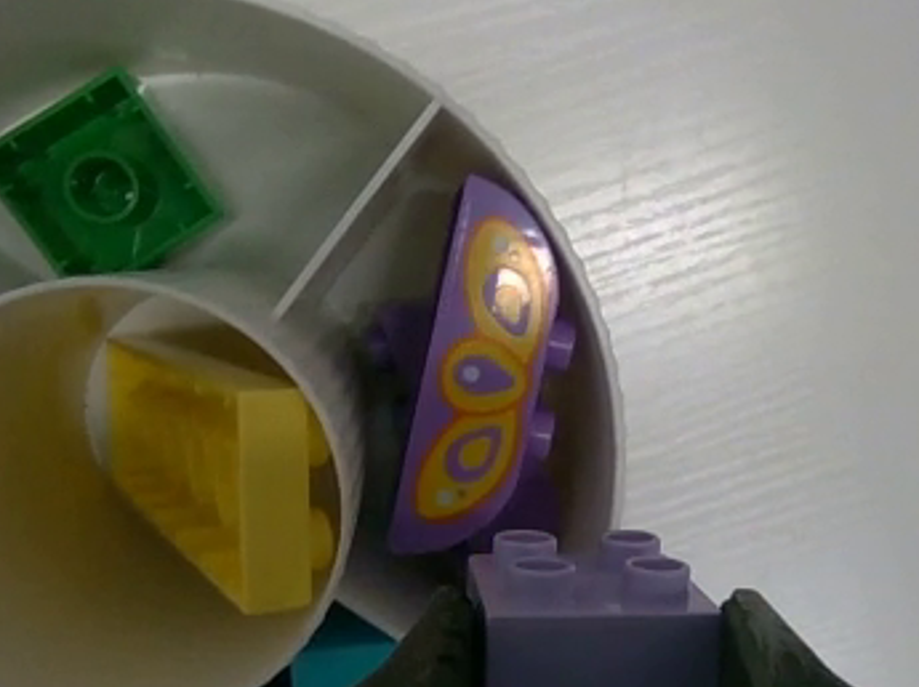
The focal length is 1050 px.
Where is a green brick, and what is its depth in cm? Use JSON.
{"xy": [97, 179], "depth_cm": 19.4}
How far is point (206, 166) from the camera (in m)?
0.21
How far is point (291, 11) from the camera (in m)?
0.15
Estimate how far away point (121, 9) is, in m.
0.16
